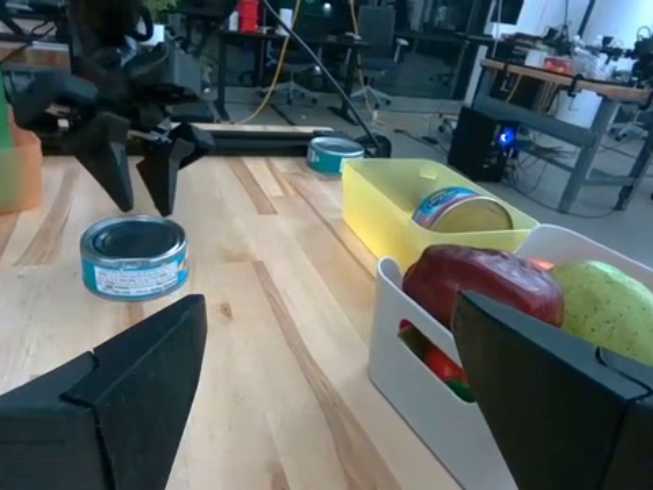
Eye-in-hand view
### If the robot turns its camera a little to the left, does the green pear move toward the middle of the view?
no

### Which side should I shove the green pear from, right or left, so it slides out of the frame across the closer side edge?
left

